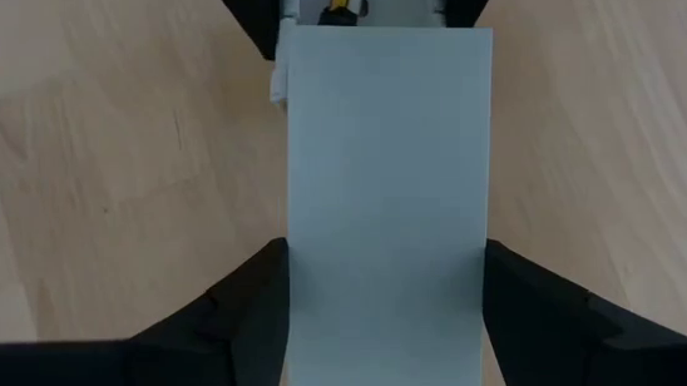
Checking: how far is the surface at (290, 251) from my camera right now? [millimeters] around 98 millimeters
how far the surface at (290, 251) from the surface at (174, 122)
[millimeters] around 92 millimeters
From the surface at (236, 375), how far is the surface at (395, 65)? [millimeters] around 73 millimeters
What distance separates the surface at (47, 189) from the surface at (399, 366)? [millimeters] around 152 millimeters
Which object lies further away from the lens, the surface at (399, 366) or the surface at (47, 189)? the surface at (47, 189)
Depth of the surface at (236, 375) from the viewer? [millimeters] around 62 millimeters
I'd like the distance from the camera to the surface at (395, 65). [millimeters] around 96 millimeters
